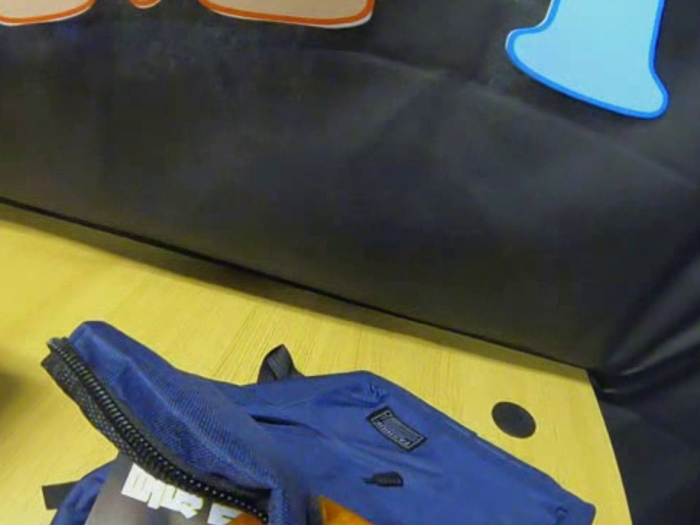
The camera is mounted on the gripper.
Question: Is the surface at (381, 344) nearer to the point the photo was taken from than the surface at (557, 171)?
Answer: No

Question: Is the surface at (423, 327) nearer to the point the photo was taken from than the surface at (61, 463)?
Answer: No

Question: Is the surface at (598, 466) nearer to the point the photo was taken from than the surface at (483, 327)?
Answer: Yes

Question: Is the surface at (316, 349) out past 200 millimeters from the camera?
Answer: Yes

Question: The surface at (557, 171) from the surface at (423, 327), distance? In mm, please.
Answer: About 268 millimeters

Question: Work out how far the surface at (381, 344) is from the surface at (61, 463). In mm, please.
Answer: About 349 millimeters

Question: Between the surface at (598, 466) and the surface at (483, 327), how far is it? In mm, please.
Answer: About 226 millimeters

